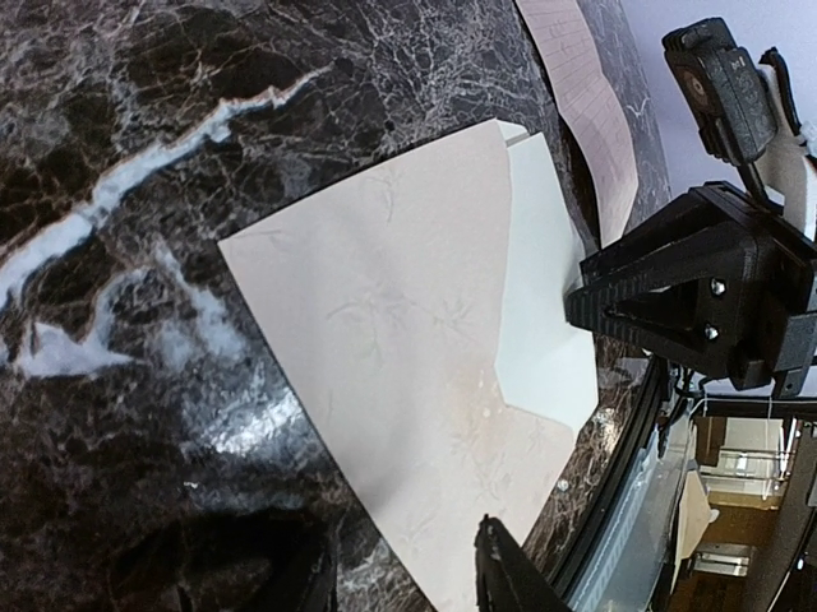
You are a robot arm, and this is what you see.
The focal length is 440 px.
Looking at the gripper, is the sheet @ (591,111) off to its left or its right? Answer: Right.
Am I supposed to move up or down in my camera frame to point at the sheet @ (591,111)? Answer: Up.
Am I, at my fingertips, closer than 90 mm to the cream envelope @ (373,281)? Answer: Yes.
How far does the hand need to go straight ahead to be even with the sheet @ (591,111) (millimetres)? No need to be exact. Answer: Around 208 mm.
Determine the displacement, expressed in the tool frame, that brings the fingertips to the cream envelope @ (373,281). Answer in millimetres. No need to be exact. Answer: Left by 9 mm / up by 49 mm / forward by 38 mm.
